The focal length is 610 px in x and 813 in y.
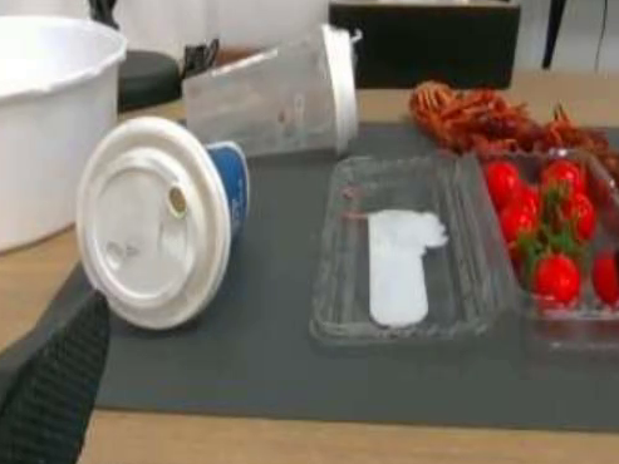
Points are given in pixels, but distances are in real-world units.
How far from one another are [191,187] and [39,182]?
0.512ft

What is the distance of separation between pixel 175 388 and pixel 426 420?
0.417 ft

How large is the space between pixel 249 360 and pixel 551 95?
22.20 inches

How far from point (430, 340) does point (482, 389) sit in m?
0.035

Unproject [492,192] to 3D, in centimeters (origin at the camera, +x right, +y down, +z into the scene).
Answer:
(13.8, -2.2, 46.6)

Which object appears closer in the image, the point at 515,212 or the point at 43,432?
the point at 43,432

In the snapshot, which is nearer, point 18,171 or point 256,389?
point 256,389

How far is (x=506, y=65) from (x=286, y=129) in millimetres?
351

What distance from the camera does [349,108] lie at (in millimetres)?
533

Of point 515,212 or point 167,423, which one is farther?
point 515,212

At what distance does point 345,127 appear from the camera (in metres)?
0.538

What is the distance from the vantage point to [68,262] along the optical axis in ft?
1.399

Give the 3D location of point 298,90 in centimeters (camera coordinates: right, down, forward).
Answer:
(-1.0, -9.1, 53.0)

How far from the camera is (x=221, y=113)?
535 millimetres

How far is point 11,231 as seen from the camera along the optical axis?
1.403ft

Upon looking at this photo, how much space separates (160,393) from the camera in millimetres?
312

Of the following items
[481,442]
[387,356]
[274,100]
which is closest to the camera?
[481,442]

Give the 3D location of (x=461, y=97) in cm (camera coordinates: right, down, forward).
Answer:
(15.7, -10.5, 64.1)

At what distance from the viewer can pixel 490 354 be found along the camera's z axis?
337 millimetres

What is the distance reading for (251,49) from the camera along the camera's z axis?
2.753 feet

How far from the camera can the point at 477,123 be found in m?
0.577

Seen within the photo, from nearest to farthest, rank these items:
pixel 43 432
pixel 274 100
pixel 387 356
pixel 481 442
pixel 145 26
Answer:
pixel 43 432 < pixel 481 442 < pixel 387 356 < pixel 274 100 < pixel 145 26

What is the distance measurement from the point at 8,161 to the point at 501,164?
1.166 ft
